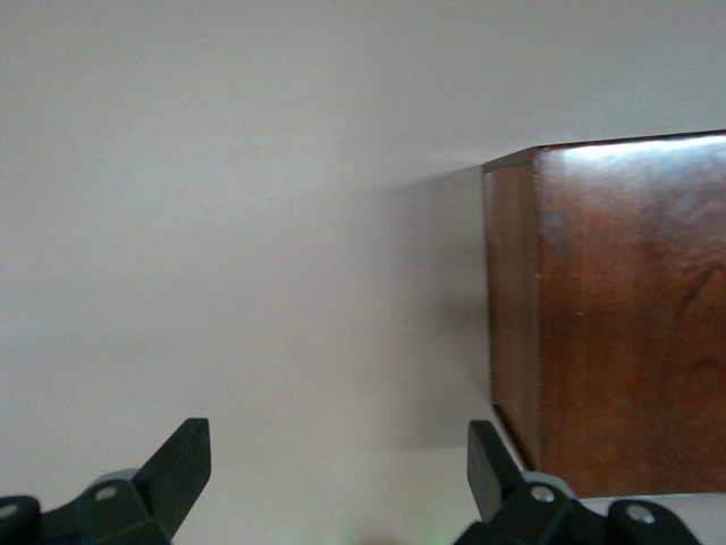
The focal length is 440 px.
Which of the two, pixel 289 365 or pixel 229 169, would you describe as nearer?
pixel 229 169

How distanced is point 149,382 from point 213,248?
23.2 centimetres

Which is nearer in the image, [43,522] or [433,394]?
[43,522]

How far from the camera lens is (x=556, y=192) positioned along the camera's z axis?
382 mm

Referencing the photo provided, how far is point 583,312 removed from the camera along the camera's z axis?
399 millimetres

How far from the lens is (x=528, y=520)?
96 millimetres

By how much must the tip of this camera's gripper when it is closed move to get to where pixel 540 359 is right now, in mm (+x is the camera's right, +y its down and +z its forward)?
(172, 14, 244)

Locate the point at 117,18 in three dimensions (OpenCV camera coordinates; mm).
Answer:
(-329, -341, 575)

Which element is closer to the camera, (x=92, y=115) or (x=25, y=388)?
(x=92, y=115)

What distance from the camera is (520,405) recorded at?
49.1 centimetres

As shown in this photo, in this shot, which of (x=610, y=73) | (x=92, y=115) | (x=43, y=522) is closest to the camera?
(x=43, y=522)

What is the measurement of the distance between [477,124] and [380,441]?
47.2 centimetres

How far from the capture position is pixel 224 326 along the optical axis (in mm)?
641

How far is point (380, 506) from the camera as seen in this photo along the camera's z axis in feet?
2.228

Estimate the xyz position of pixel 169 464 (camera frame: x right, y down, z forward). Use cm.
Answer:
(-5.5, 5.2, 12.1)

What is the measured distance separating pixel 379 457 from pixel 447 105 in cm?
51.4

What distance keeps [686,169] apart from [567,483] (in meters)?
0.309

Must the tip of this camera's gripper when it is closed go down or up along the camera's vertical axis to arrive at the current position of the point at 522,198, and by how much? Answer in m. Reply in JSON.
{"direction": "up", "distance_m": 0.139}

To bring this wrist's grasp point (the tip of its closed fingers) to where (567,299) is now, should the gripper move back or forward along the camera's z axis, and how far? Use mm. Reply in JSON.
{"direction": "forward", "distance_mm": 233}

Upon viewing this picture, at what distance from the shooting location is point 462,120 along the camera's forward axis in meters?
0.578

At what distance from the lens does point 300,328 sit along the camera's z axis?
2.089 feet

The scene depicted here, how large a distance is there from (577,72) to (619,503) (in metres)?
0.594

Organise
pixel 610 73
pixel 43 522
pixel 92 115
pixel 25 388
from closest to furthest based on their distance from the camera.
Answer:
pixel 43 522, pixel 610 73, pixel 92 115, pixel 25 388

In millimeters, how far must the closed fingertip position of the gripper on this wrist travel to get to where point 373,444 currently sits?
533

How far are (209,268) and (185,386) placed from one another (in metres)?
0.186

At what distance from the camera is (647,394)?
41.0 cm

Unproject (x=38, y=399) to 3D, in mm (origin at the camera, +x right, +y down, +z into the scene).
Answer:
(-508, 188, 673)
